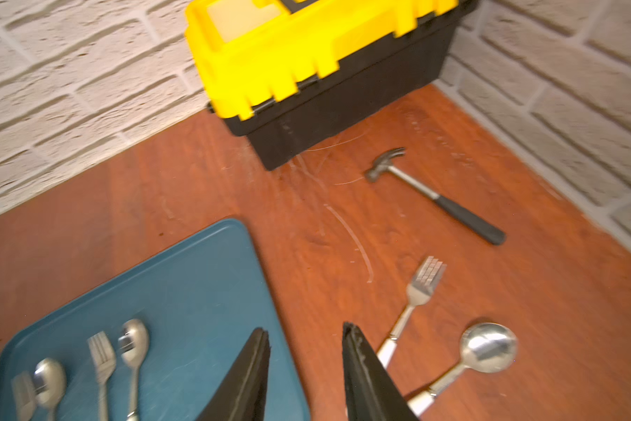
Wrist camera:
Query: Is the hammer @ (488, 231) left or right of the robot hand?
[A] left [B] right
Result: B
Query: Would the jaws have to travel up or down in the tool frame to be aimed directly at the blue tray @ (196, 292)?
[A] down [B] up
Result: A
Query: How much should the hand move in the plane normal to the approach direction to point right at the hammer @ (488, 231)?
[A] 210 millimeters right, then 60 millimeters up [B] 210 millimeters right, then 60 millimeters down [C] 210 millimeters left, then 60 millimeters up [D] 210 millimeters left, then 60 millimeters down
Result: B
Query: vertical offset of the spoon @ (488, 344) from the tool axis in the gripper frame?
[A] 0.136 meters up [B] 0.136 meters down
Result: B
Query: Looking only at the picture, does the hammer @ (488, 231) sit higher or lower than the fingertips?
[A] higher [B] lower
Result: A
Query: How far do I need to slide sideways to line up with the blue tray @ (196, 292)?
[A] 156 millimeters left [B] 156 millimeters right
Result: A
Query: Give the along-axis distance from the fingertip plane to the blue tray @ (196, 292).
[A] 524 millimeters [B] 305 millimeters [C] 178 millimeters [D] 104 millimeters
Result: C
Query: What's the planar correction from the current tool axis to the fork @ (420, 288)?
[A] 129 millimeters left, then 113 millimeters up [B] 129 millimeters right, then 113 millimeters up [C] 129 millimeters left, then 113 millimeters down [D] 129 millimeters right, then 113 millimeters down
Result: D
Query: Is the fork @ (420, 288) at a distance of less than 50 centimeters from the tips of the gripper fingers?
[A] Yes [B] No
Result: A
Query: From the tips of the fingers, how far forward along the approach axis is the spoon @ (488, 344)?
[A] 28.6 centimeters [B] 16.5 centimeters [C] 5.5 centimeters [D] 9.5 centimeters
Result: D
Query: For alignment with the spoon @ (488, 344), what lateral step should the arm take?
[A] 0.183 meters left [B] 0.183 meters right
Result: B
